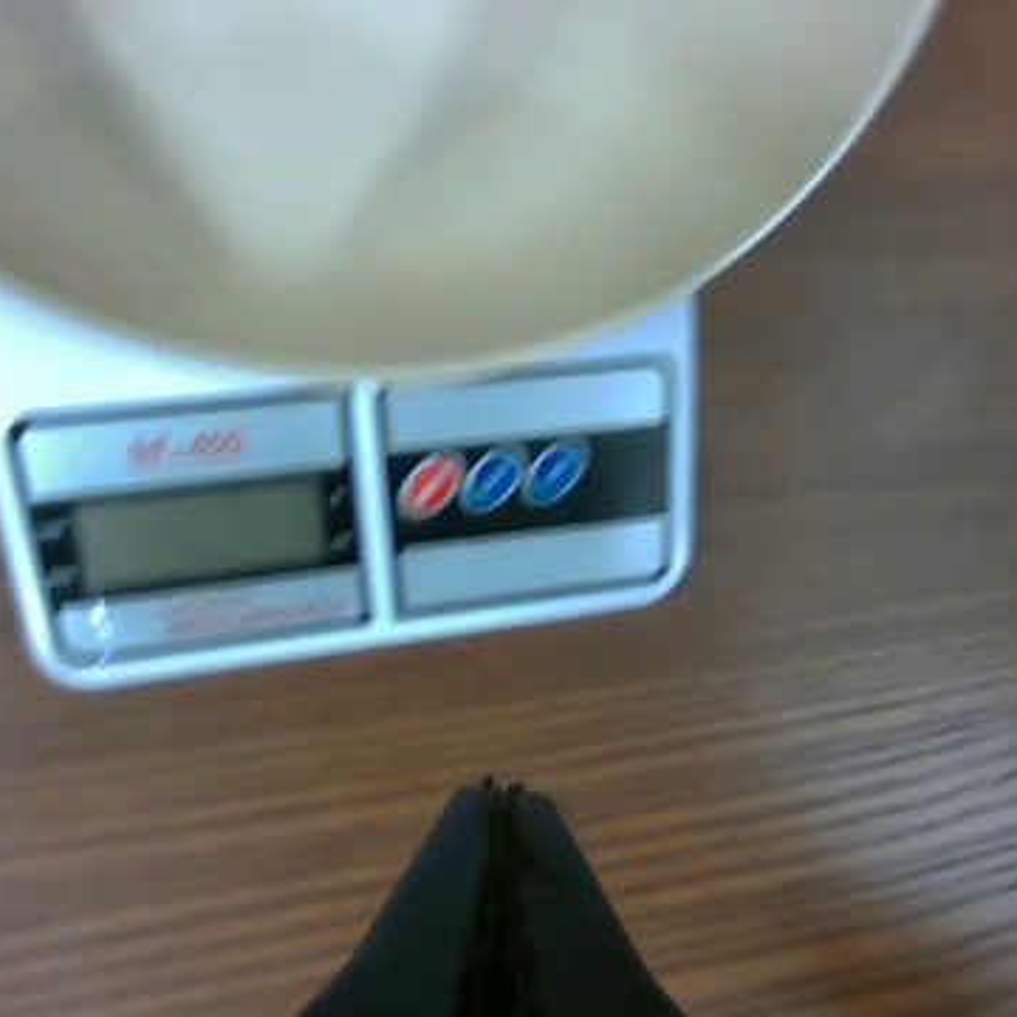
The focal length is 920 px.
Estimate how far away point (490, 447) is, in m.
0.20
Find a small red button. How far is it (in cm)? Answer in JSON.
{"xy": [433, 484], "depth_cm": 20.4}
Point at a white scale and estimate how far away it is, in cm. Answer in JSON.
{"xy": [258, 521], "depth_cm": 19.7}
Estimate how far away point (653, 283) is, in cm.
12.1
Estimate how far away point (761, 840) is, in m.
0.27
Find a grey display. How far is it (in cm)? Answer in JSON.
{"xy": [176, 538], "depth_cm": 19.4}
